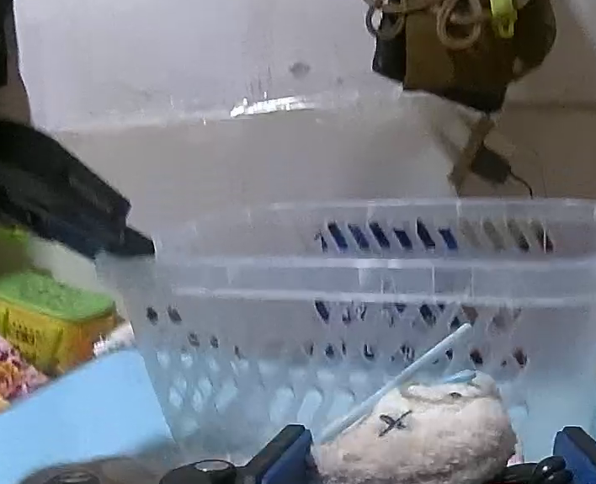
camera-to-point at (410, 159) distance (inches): 45.3
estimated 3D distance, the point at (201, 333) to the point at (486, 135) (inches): 35.2
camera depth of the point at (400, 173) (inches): 45.6
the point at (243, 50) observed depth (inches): 46.9
